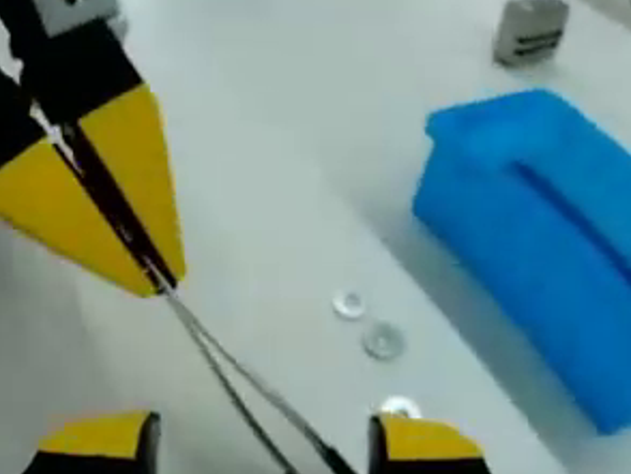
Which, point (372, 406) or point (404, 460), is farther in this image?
point (372, 406)

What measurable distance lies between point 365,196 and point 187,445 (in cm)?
15.0

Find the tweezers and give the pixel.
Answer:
(335, 464)

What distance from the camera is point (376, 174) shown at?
249mm

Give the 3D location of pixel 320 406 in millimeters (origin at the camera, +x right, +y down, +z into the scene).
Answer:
(3, 61, 157)

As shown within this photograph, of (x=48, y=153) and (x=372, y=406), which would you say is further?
(x=372, y=406)

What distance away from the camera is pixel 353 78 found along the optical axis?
1.055 feet

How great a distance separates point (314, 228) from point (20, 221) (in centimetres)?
14.4

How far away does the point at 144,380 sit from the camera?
15.0cm

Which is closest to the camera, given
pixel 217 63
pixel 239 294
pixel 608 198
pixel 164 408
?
pixel 164 408

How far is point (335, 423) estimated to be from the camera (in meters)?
0.153

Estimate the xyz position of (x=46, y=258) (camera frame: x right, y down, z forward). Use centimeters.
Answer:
(-11.7, 1.2, 17.4)

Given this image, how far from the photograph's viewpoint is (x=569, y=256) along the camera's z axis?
156 mm

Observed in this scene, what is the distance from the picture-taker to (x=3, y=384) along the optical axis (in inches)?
5.20

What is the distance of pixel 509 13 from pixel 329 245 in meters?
0.321

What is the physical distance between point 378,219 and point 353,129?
76mm

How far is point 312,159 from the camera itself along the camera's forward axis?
0.249 m

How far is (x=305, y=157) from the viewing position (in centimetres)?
24.9
